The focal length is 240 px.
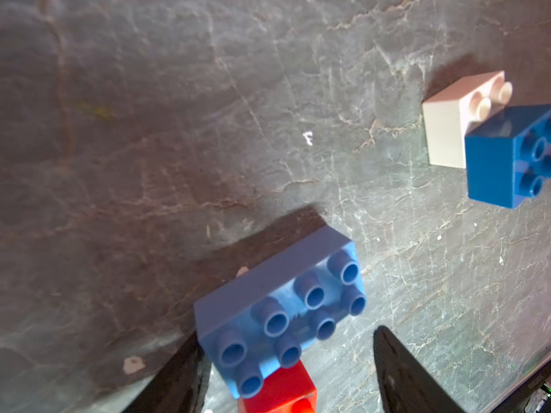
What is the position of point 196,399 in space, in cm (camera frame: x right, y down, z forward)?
(-2.7, 6.2, 8.5)

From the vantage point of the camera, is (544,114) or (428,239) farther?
(428,239)

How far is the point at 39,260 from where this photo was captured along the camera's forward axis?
7.4 cm

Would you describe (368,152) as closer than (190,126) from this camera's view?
No

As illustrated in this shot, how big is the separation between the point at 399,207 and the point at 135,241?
0.400ft

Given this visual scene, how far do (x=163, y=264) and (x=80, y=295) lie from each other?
0.02 meters

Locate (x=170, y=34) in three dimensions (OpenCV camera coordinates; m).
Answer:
(-0.030, -0.047, 0.072)

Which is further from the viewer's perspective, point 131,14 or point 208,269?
point 208,269

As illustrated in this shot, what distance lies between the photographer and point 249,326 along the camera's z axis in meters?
0.08

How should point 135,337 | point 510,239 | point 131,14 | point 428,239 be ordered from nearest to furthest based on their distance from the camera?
point 131,14 → point 135,337 → point 428,239 → point 510,239

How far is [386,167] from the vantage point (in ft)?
0.38

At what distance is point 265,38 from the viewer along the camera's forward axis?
8.1 cm

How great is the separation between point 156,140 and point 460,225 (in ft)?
0.59

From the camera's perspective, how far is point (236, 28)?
0.254 feet

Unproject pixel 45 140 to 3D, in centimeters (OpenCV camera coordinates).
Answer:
(-6.1, -1.7, 6.8)

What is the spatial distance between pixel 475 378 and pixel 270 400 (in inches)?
9.85

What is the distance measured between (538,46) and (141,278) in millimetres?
247

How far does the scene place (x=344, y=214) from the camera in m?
0.11

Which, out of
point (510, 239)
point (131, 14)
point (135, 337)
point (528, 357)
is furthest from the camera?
point (528, 357)

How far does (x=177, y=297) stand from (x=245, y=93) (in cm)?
7.4

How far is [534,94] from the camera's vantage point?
0.15m

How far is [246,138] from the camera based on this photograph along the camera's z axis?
0.09 meters

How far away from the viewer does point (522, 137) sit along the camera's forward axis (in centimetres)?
9.0
